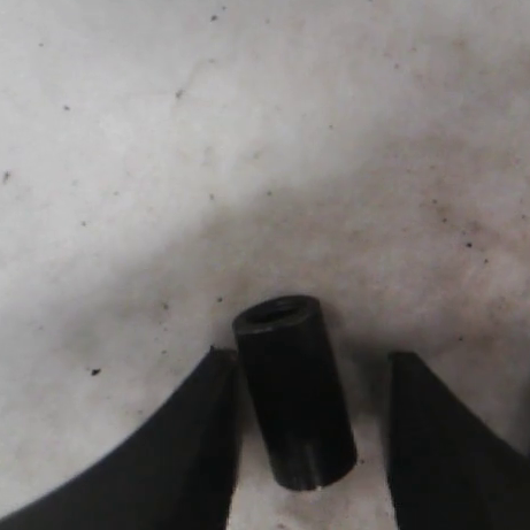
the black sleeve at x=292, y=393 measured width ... 1.7 cm
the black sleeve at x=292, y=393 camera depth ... 10.5 cm
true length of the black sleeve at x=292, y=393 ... 3.7 cm
